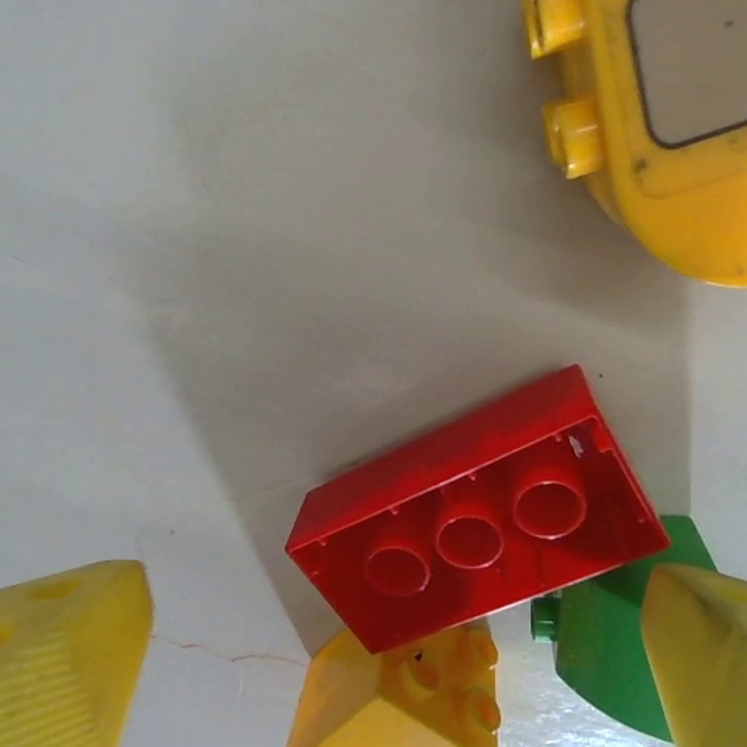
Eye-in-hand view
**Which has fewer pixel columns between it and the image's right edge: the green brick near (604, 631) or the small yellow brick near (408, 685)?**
the green brick

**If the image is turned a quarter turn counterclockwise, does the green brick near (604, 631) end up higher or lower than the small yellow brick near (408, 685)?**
higher

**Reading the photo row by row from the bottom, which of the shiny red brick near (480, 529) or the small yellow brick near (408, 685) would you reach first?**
the small yellow brick

